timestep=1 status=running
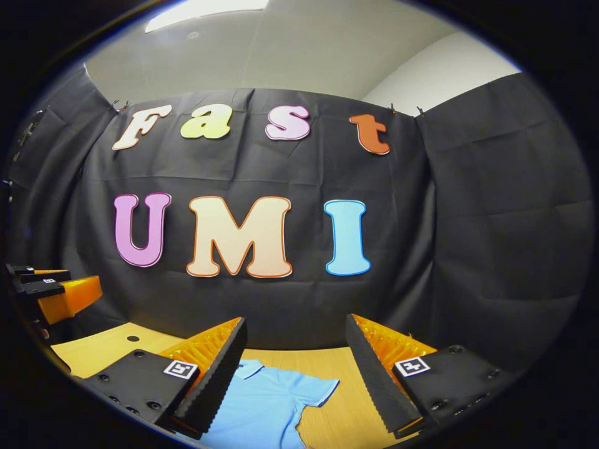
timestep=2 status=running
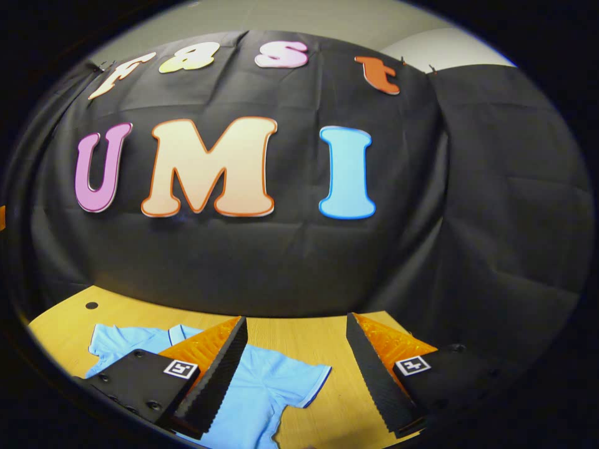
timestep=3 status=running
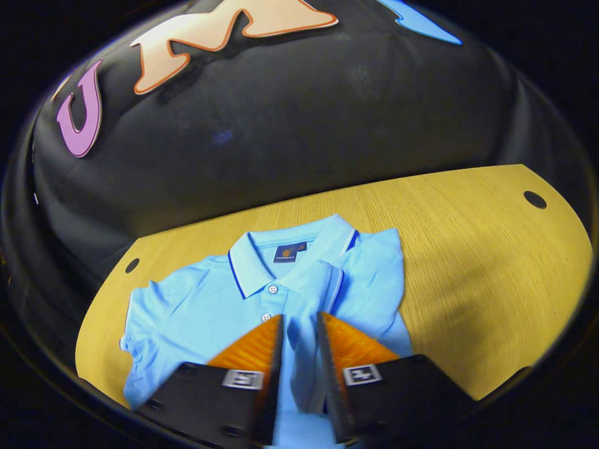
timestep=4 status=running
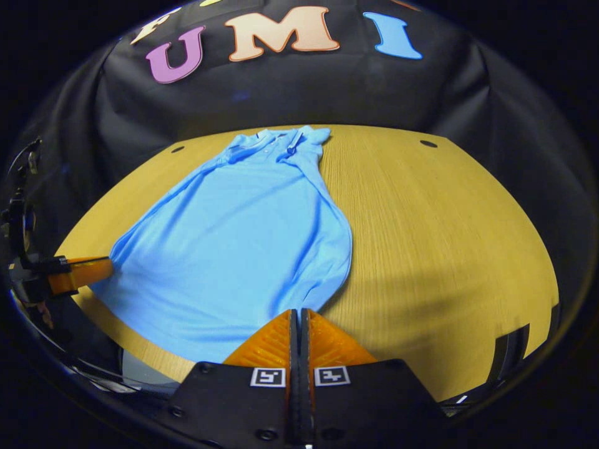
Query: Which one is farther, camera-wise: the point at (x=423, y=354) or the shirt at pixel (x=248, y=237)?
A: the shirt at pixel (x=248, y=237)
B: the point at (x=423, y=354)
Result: A
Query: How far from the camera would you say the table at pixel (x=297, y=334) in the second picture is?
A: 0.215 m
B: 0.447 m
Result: B
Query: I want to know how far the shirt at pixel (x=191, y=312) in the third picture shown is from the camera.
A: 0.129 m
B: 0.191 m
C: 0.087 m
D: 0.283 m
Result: B
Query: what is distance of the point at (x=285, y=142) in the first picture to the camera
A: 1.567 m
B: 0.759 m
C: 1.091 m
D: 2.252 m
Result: B
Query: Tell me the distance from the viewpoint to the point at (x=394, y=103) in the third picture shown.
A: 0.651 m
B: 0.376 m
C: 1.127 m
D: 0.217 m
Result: D
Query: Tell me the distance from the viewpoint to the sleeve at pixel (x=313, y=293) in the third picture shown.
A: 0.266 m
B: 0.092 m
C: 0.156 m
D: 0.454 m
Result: C
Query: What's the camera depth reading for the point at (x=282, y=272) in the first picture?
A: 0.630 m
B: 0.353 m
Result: A
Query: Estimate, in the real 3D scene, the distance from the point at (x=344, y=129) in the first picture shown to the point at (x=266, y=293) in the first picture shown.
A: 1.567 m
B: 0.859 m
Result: B
